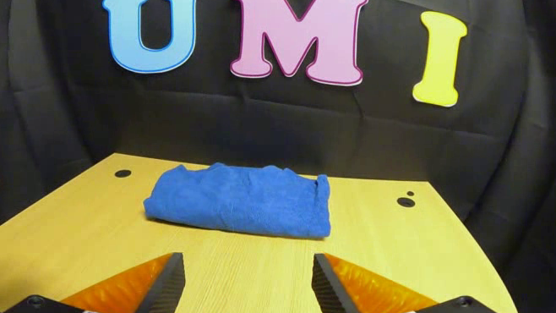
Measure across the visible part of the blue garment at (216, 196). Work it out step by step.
Actual size ≈ 42.5 cm
Edges: (151, 191), (328, 206)
Size in the image = sqrt((328 - 151)^2 + (206 - 191)^2) = 178 px
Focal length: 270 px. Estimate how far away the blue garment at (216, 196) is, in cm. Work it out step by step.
Distance = focal length * actual size / size in the image = 270 * 42.5 / 178 = 64.5 cm
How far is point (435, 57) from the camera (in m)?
0.584
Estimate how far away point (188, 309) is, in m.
0.334
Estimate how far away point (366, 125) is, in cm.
72.7
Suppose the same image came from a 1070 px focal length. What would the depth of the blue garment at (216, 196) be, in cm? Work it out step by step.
Distance = focal length * actual size / size in the image = 1070 * 42.5 / 178 = 255.5 cm
